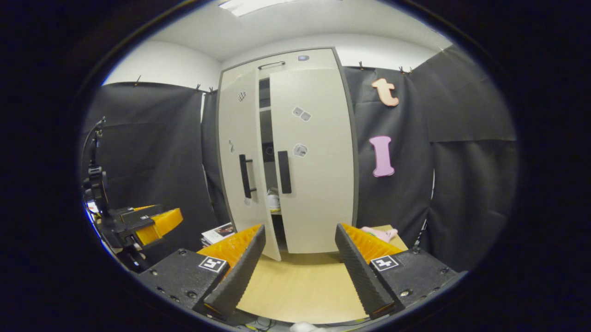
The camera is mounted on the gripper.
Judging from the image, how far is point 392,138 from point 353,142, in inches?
Around 26.3in.
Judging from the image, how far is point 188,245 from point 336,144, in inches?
Around 56.3in.
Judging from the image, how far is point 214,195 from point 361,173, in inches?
Around 50.0in.
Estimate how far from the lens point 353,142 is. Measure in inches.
Around 17.0in.
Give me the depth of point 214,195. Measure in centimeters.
Around 120.7cm.
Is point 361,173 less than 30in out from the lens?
No.
